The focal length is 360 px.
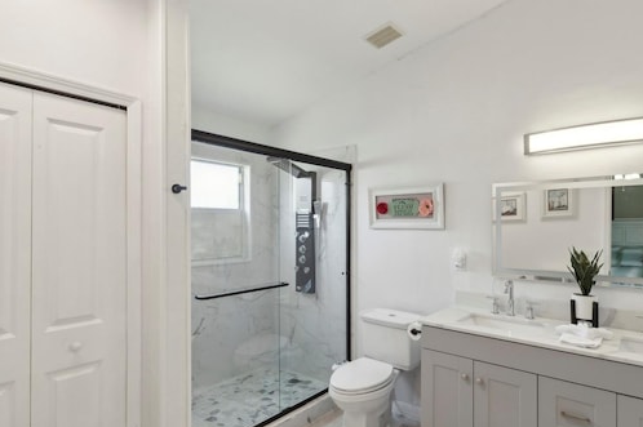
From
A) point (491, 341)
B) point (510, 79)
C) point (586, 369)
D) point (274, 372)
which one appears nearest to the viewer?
point (586, 369)

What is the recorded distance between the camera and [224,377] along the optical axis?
2.87 meters

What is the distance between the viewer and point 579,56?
1.98 metres

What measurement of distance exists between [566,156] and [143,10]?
2.35 m

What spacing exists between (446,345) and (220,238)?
1.82 metres

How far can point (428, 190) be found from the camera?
2.52m

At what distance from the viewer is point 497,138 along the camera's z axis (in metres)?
2.25

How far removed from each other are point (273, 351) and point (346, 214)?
1293 millimetres

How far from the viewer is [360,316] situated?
2632 mm

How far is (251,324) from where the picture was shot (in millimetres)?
2987

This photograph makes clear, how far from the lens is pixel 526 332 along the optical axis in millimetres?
1833

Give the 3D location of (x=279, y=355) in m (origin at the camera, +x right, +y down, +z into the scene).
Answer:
(-0.34, 1.19, 3.00)

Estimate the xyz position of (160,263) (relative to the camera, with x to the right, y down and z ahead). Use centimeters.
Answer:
(-74, 24, 173)

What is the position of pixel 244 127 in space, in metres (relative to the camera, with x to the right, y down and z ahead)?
(-0.68, -0.77, 3.38)

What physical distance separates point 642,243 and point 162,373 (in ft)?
8.02

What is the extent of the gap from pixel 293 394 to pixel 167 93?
223 centimetres

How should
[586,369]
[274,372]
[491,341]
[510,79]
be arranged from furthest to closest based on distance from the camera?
[274,372] → [510,79] → [491,341] → [586,369]

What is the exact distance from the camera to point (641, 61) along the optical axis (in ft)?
5.86

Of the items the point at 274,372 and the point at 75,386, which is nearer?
the point at 75,386

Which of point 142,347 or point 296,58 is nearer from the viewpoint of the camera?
point 142,347

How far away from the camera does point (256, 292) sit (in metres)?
2.95

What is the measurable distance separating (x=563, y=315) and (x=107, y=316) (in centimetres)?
239

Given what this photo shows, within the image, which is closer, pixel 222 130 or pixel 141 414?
pixel 141 414
